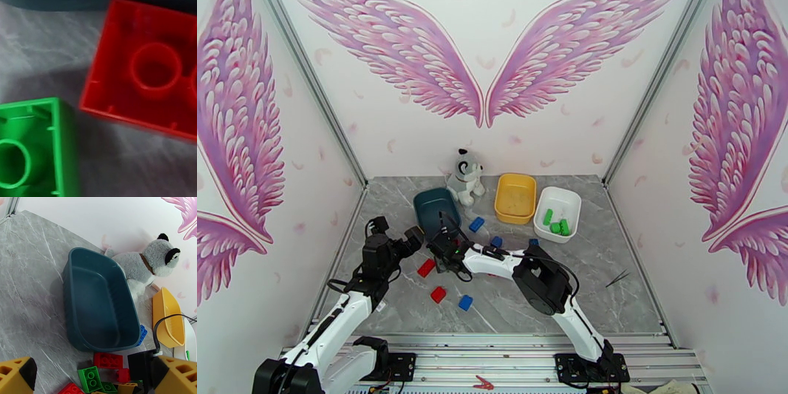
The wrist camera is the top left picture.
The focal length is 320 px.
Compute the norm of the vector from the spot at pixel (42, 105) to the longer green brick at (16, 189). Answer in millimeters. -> 26 mm.
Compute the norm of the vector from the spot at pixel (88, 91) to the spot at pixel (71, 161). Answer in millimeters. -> 22 mm.
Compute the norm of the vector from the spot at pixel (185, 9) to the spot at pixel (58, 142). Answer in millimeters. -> 56 mm.
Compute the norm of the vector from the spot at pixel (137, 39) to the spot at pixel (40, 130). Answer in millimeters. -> 39 mm.
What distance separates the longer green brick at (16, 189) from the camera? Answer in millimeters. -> 86 mm.
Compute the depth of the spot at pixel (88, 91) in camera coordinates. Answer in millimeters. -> 79 mm.
